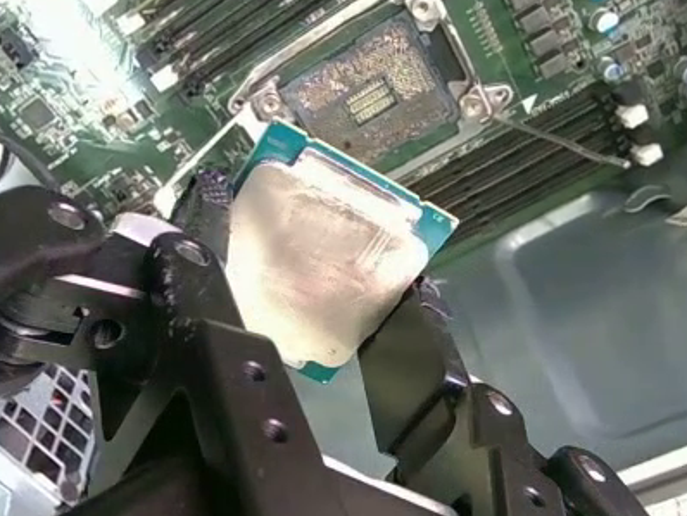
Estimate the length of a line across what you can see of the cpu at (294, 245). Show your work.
True size ~ 4.2 cm
Edge pixels: (230, 209), (396, 304)
Size in pixels = sqrt((396 - 230)**2 + (304 - 209)**2) = 191 px
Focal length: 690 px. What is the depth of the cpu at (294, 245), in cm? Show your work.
Depth = focal length * true size / size in pixels = 690 * 4.2 / 191 = 15.2 cm
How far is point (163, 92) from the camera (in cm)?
28.6
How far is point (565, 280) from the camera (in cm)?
28.4
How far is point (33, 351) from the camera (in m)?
0.100
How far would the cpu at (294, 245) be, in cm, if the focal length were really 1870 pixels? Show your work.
Depth = focal length * true size / size in pixels = 1870 * 4.2 / 191 = 41.1 cm
